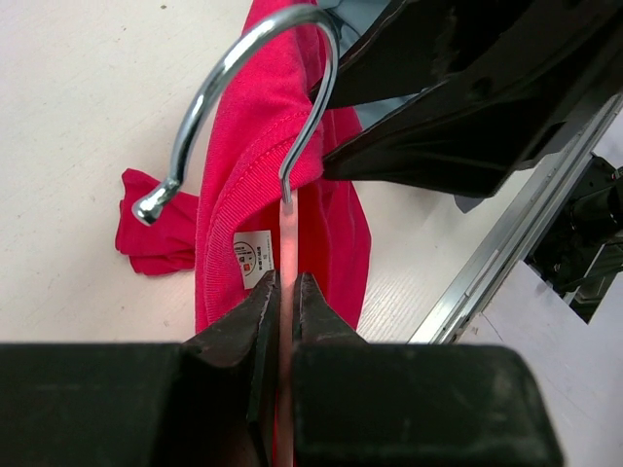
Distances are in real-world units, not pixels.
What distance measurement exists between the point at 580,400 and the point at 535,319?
10.5 cm

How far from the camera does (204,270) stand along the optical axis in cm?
15.5

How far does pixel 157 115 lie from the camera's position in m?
0.429

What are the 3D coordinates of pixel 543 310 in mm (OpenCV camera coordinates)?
(292, 90, 462)

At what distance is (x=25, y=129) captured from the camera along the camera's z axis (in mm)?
398

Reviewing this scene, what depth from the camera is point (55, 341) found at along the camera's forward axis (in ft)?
1.177

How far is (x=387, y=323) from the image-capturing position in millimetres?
423

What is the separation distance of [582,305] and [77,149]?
62.5 cm

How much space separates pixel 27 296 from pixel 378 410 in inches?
16.96

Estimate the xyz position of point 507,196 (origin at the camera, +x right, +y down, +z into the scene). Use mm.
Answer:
(264, -53, 492)

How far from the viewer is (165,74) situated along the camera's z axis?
1.449ft

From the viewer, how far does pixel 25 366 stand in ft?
0.110

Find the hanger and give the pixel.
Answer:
[288, 238]

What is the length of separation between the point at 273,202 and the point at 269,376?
0.077m

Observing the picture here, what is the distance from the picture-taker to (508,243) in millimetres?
475

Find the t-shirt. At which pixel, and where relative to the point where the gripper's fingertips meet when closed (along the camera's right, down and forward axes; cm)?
[230, 195], offset (-2.3, -3.3, -0.5)

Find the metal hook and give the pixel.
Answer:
(244, 58)

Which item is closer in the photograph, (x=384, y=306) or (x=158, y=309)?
(x=158, y=309)

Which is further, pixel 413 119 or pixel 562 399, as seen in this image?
pixel 562 399

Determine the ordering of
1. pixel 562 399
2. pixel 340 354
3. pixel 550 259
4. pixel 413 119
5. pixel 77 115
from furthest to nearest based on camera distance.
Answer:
pixel 550 259, pixel 562 399, pixel 77 115, pixel 413 119, pixel 340 354
